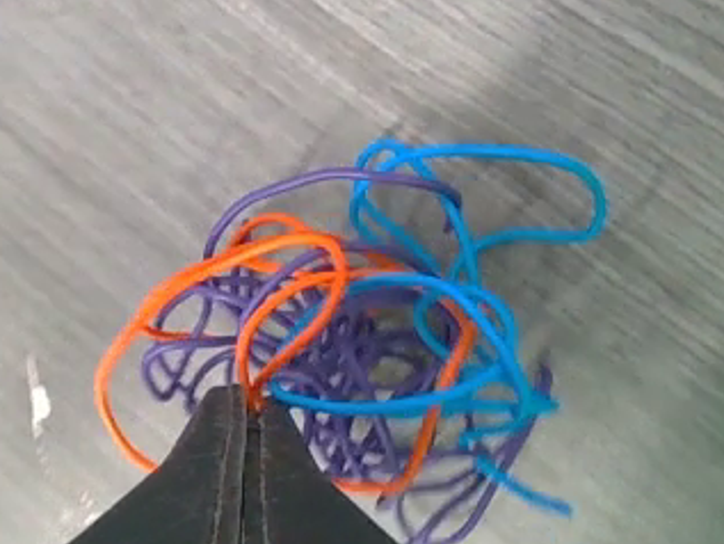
<question>I need the depth offset of the spot at pixel (512, 348) relative to the spot at pixel (202, 430), please.</question>
<answer>61mm</answer>
<question>depth of the spot at pixel (638, 56)</question>
<answer>169mm</answer>
<question>What is the Euclidean distance between the spot at pixel (53, 417) and the spot at pixel (202, 430)?</question>
<answer>136mm</answer>
<question>depth of the spot at pixel (704, 181)</question>
<answer>170mm</answer>
<question>Work out how far the spot at pixel (53, 417) is from the camera's viewpoint.</question>
<answer>240mm</answer>
<question>How far into the scene is the spot at pixel (487, 152), counting from the camera?</question>
<answer>181mm</answer>
